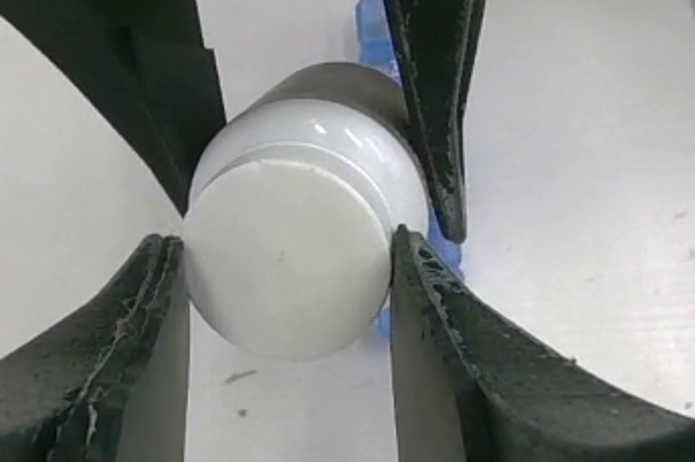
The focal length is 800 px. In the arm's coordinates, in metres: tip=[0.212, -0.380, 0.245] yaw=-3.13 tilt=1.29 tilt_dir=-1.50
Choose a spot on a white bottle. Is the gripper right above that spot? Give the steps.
White bottle: at (308, 182)
Going straight down, the gripper lands at: (298, 254)
Offset right in the picture ≈ 0.004 m
Offset up in the picture ≈ 0.009 m
Picture right, in the arm's axes = (cos(yaw), sin(yaw)) = (cos(-3.13), sin(-3.13)) = (-1.000, -0.012)
Picture up, in the arm's axes = (-sin(yaw), cos(yaw)) = (0.012, -1.000)
Move = offset right · picture right + offset up · picture up = 0.004 · (-1.000, -0.012) + 0.009 · (0.012, -1.000) = (-0.004, -0.009) m
Target = tip + move = (0.212, -0.380) + (-0.004, -0.009) = (0.208, -0.389) m
Length of the move = √((-0.004)² + (-0.009)²) = 0.010 m
Lined up (within 0.02 m)? 0.010 < 0.02, so yes
